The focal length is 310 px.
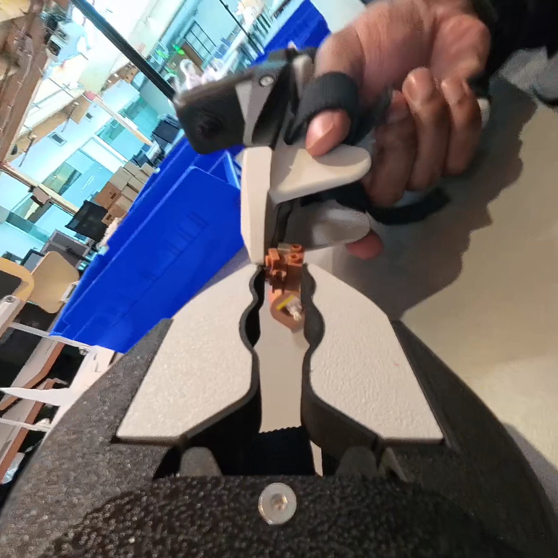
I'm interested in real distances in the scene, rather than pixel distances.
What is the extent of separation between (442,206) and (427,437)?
172 millimetres

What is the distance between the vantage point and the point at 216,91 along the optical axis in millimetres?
221

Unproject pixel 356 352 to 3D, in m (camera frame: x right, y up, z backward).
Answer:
(0.021, -0.020, -0.082)

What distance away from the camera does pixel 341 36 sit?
167mm

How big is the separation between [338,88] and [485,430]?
141 mm

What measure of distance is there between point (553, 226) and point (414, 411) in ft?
0.440

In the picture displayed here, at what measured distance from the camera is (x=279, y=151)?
0.512ft

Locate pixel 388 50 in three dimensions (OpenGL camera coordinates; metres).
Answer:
(0.058, 0.119, -0.167)

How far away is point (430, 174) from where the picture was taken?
174 mm

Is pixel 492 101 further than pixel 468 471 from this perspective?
Yes

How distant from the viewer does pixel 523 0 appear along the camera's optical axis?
17.6 centimetres

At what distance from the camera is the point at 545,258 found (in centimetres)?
13.6

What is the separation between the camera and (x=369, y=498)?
0.048 metres

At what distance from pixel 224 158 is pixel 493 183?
0.393 m

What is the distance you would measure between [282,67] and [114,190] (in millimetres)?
3072

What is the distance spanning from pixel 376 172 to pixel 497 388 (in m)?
0.121

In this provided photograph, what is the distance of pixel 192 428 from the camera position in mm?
62

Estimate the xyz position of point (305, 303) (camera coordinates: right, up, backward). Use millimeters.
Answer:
(11, -10, -123)

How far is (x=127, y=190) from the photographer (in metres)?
2.826
